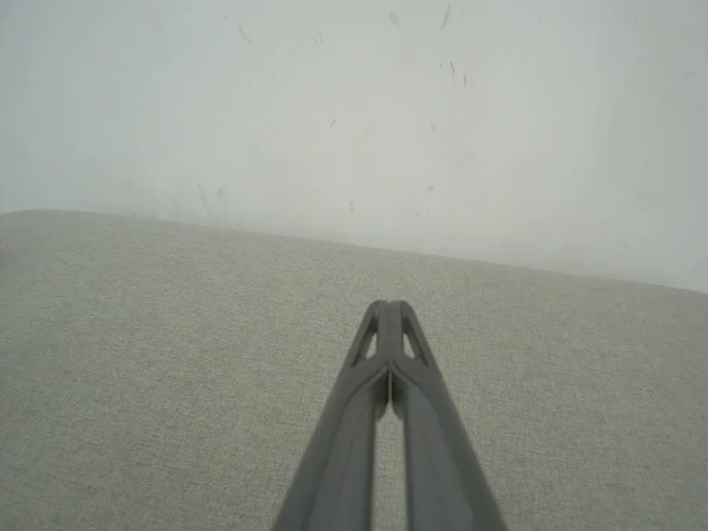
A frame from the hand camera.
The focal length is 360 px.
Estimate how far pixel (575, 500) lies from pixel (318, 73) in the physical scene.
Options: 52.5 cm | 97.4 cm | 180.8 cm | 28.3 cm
52.5 cm
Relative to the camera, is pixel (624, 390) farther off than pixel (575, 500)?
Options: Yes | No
Yes
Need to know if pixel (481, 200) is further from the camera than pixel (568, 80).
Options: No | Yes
Yes
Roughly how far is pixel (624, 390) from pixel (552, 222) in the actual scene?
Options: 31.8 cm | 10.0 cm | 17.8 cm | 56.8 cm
31.8 cm
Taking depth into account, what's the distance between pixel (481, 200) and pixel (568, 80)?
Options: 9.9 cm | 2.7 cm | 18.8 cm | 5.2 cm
18.8 cm
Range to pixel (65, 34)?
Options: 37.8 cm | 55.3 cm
55.3 cm
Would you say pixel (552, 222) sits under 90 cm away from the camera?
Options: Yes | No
Yes
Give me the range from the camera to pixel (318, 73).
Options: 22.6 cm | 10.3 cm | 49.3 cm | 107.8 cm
49.3 cm
